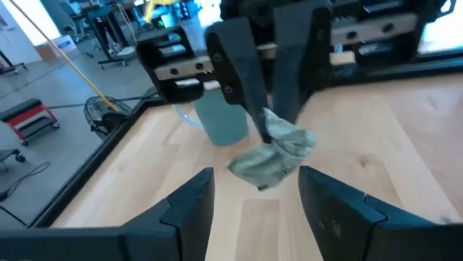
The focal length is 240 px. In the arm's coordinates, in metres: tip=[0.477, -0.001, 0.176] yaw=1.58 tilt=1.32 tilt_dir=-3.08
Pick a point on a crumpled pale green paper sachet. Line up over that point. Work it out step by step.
Crumpled pale green paper sachet: pixel (278, 151)
Spot straight below the gripper: (255, 174)
Error right in the image ≈ 0.012 m
Error up in the image ≈ -0.001 m
Image right, in the arm's axes = (cos(yaw), sin(yaw)) = (cos(1.58), sin(1.58)) = (-0.009, 1.000)
Image up, in the arm's axes = (-sin(yaw), cos(yaw)) = (-1.000, -0.009)
Move = error right × image right + error up × image up = 0.012 × (-0.009, 1.000) + (-0.001) × (-1.000, -0.009) = (0.001, 0.012) m
New position = tip + move = (0.477, -0.001) + (0.001, 0.012) = (0.478, 0.011) m
Distance to move = √(0.001² + 0.012²) = 0.012 m
Lined up to begin with (within 0.02 m)? 0.012 < 0.02, so yes
